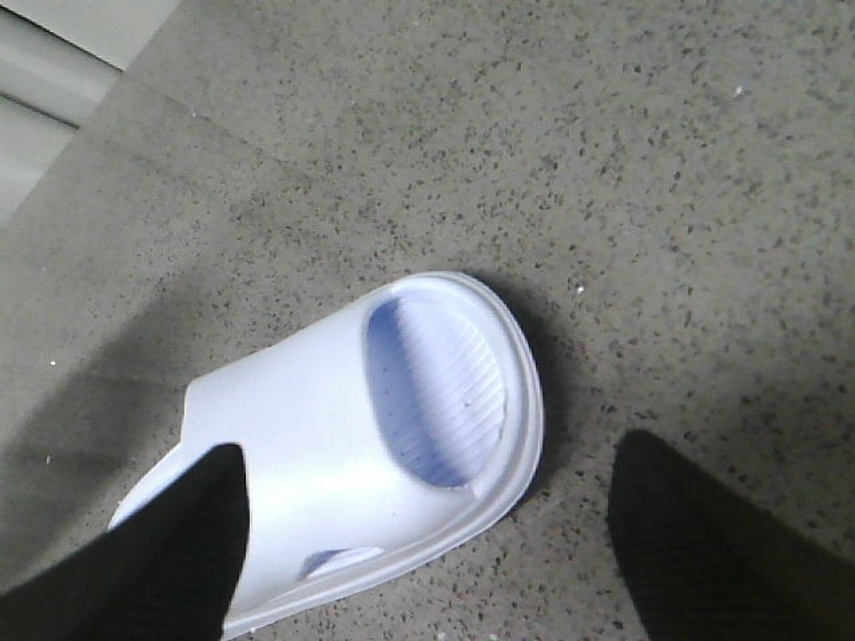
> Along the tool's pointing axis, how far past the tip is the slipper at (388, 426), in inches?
3.1
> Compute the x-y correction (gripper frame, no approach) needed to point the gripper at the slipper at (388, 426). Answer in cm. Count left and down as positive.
(1.3, 3.6)
